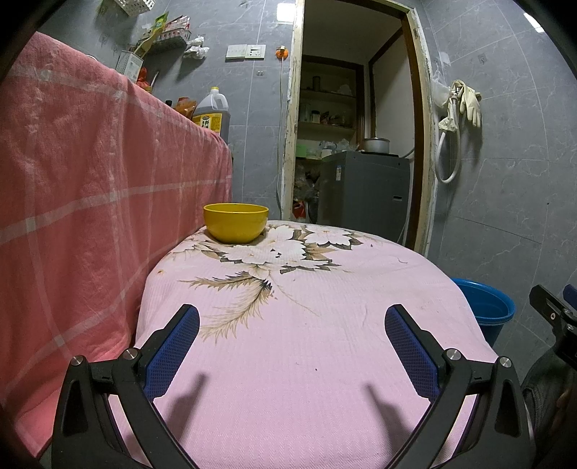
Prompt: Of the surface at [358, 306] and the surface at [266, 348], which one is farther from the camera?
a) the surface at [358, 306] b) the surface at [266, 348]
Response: a

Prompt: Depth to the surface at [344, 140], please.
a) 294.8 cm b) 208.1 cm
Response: b

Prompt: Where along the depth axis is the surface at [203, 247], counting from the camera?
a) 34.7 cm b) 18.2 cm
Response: a

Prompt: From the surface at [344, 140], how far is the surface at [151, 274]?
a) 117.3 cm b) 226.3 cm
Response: b

